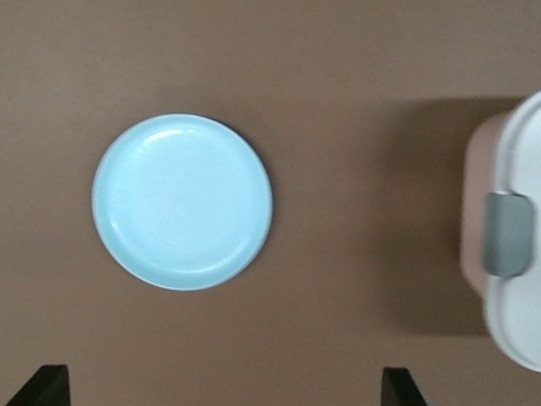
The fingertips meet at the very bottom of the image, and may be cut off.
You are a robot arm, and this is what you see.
the light blue plate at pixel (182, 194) offset from gripper (L/R) - Left by 7.1cm
fingers to the light blue plate forward along the gripper's axis - 40.4cm
Wrist-cam up/down from the gripper's centerline toward the light blue plate - Up
